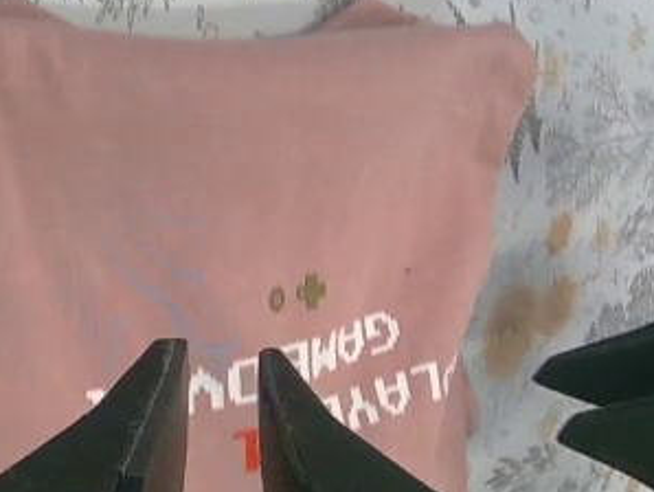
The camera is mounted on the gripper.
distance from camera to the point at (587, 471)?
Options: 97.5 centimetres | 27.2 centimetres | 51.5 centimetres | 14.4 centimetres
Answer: 51.5 centimetres
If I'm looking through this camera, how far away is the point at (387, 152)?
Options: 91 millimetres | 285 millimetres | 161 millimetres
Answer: 285 millimetres
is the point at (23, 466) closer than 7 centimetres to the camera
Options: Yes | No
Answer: No
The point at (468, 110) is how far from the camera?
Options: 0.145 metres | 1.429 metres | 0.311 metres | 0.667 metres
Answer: 0.311 metres
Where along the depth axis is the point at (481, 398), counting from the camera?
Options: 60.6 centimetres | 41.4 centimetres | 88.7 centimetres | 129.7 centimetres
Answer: 41.4 centimetres
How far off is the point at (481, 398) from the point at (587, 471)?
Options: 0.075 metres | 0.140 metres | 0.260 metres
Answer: 0.140 metres
